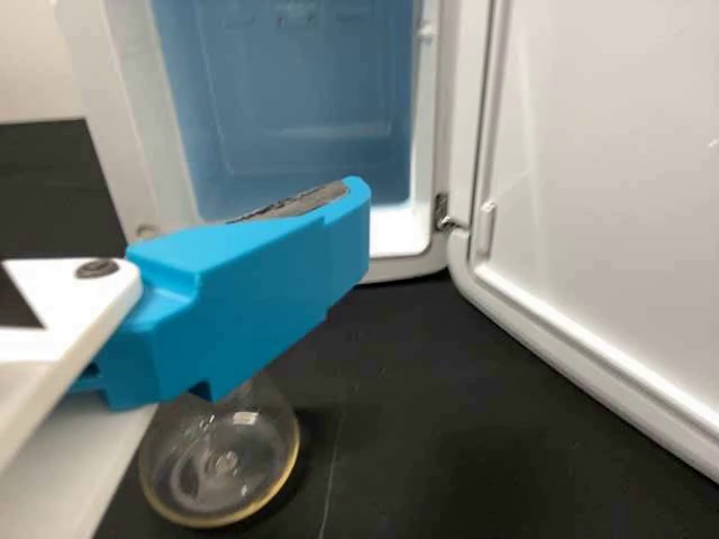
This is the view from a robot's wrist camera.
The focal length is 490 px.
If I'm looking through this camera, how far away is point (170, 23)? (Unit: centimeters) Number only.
41.1
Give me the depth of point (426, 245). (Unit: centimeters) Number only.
39.6
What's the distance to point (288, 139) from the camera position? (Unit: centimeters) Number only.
54.1
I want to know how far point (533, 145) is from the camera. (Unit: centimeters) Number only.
28.6
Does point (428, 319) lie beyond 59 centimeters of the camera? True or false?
false
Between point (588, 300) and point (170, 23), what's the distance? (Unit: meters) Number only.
0.386
